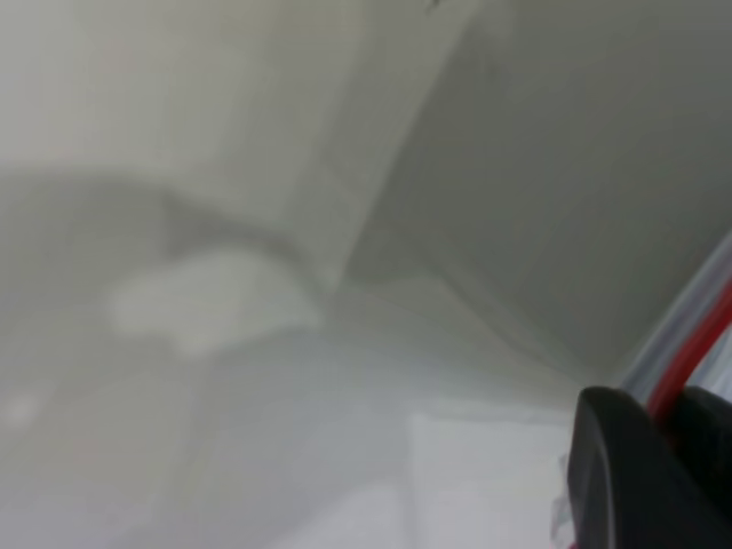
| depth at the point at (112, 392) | 19.2 centimeters |
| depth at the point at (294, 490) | 21.9 centimeters |
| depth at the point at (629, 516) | 8.8 centimeters |
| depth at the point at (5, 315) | 17.9 centimeters |
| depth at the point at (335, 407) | 22.1 centimeters |
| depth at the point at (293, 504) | 21.9 centimeters |
